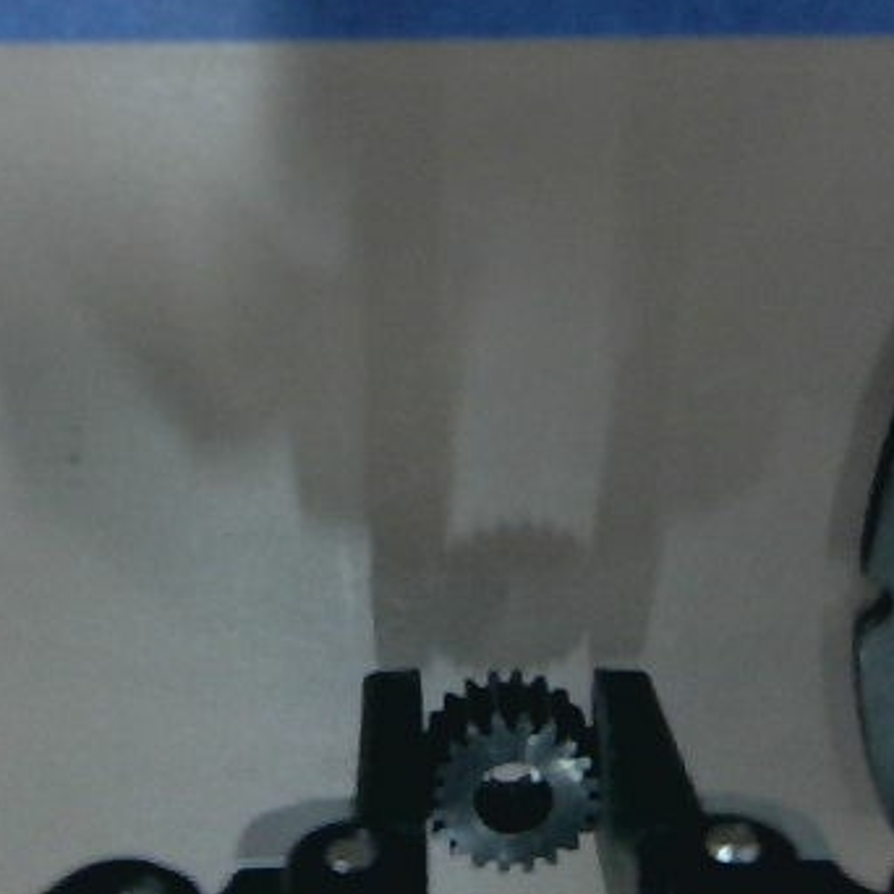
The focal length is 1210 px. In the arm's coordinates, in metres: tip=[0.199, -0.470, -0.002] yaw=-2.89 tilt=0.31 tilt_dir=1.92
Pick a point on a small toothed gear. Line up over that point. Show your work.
Small toothed gear: at (505, 801)
Going straight down, the gripper lands at: (506, 745)
Error right in the image ≈ -0.001 m
Error up in the image ≈ 0.001 m
Image right, in the arm's axes = (cos(yaw), sin(yaw)) = (cos(-2.89), sin(-2.89)) = (-0.969, -0.249)
Image up, in the arm's axes = (-sin(yaw), cos(yaw)) = (0.249, -0.969)
Move = error right × image right + error up × image up = -0.001 × (-0.969, -0.249) + 0.001 × (0.249, -0.969) = (0.001, -0.001) m
Target = tip + move = (0.199, -0.470) + (0.001, -0.001) = (0.200, -0.471) m
Length of the move = √(0.001² + (-0.001)²) = 0.001 m
Lined up before moving (within 0.02 m)? 0.001 < 0.02, so yes
